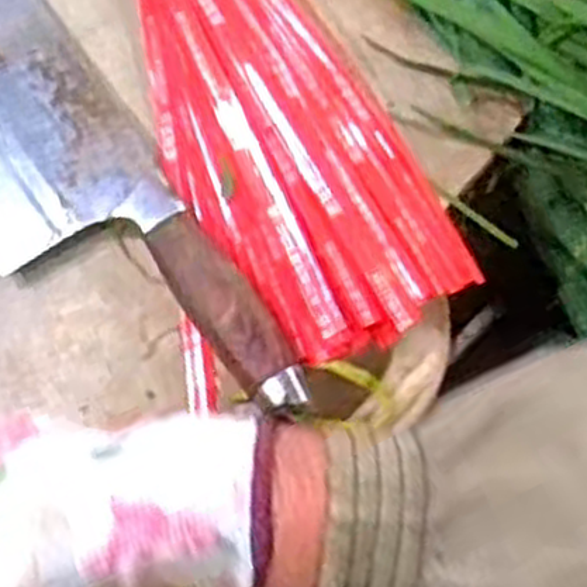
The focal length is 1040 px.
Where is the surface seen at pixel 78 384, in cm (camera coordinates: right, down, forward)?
(-9.4, 4.0, 46.2)

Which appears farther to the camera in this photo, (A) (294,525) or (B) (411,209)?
(B) (411,209)

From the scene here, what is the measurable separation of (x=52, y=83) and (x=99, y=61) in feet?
0.089

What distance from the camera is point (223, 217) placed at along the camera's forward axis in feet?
1.578

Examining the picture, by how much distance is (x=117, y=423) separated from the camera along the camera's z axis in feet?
1.491

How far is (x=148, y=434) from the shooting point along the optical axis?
0.295 m

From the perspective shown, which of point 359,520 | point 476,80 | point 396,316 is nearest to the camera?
point 359,520

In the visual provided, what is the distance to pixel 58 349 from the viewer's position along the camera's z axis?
1.538 ft

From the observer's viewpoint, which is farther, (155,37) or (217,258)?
(155,37)

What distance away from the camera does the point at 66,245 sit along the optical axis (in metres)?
0.481

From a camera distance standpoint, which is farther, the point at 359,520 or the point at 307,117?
the point at 307,117

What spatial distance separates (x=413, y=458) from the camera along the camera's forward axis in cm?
28.1

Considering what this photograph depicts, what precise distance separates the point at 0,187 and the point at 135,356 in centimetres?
10.4

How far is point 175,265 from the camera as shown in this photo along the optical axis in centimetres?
45.8

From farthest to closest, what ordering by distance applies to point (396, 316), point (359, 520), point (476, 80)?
point (476, 80) → point (396, 316) → point (359, 520)

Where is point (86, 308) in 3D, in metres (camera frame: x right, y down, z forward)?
(-0.092, 0.007, 0.473)

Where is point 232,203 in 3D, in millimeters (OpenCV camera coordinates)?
(-27, -41, 476)

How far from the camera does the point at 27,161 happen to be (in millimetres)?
493

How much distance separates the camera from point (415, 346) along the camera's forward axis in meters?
0.465

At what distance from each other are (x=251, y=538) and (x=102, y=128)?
279mm

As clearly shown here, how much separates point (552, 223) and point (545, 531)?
0.970 ft

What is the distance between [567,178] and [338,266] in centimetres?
12.9

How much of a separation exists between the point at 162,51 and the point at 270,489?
11.68 inches
